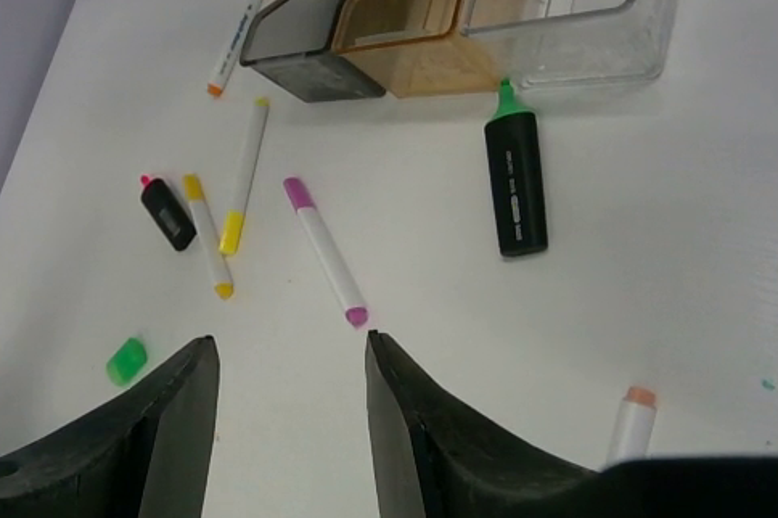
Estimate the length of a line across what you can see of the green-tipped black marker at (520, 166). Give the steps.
True size: about 2.6 cm
Opposite edges: (488, 170), (540, 165)
Size in the image = sqrt((540 - 488)^2 + (170 - 165)^2) = 52 px
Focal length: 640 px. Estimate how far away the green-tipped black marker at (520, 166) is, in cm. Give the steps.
Depth = focal length * true size / size in the image = 640 * 2.6 / 52 = 32.0 cm
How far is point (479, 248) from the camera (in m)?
0.337
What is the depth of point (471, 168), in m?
0.354
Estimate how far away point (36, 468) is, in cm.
7.3
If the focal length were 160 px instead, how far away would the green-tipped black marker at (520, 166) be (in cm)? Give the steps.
Depth = focal length * true size / size in the image = 160 * 2.6 / 52 = 8.0 cm
